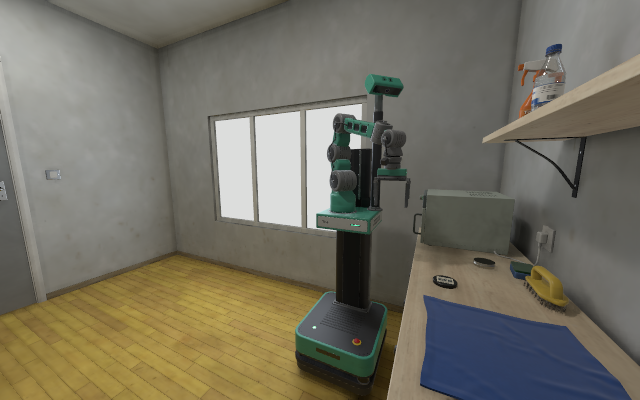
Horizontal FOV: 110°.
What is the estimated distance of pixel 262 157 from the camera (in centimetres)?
236.4

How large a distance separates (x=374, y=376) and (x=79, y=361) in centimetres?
179.4

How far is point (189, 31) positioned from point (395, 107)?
7.633ft

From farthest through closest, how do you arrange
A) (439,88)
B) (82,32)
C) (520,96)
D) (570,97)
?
(82,32) → (439,88) → (520,96) → (570,97)

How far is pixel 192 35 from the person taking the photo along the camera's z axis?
8.120ft

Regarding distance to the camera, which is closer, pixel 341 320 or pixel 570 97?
pixel 570 97

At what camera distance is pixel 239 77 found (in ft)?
7.492

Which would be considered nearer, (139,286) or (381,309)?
(381,309)

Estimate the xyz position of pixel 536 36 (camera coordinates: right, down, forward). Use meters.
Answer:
(1.042, -0.787, 1.099)

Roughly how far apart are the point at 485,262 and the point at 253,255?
85.20 inches

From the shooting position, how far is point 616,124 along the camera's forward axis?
49.2 cm

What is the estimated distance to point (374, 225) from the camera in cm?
119.0

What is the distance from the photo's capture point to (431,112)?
5.258 feet

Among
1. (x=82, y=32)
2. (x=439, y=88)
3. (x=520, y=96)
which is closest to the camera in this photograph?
(x=520, y=96)

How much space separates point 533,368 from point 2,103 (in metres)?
3.375

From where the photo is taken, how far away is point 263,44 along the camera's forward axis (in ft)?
6.937

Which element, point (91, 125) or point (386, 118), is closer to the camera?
point (386, 118)

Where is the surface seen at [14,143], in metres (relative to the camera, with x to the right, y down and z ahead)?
(-2.471, -0.457, 1.846)

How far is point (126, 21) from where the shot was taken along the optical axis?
2235 mm

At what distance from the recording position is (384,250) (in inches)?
73.97

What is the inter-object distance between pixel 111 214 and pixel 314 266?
2256mm

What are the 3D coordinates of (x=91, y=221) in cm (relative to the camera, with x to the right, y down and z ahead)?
(-231.3, 21.8, 231.1)

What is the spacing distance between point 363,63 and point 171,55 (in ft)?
7.708
